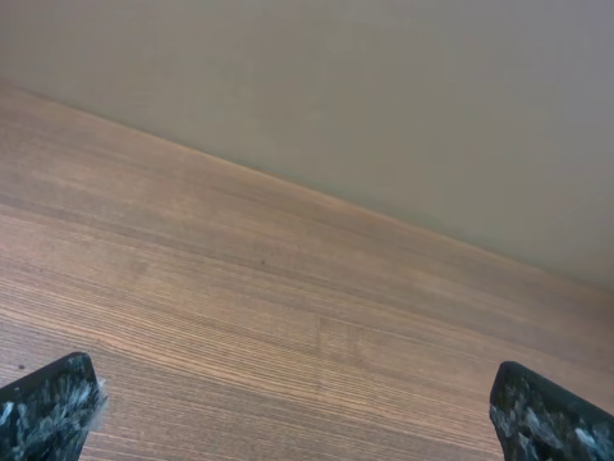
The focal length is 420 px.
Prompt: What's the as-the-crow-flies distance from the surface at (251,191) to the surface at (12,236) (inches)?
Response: around 11.0 in

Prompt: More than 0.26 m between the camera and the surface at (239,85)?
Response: yes

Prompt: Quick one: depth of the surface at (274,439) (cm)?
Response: around 26.8 cm

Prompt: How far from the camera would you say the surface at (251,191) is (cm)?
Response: around 54.7 cm

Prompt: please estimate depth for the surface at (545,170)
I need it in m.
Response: around 0.626 m

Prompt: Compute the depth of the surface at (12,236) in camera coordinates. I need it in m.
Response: around 0.331 m

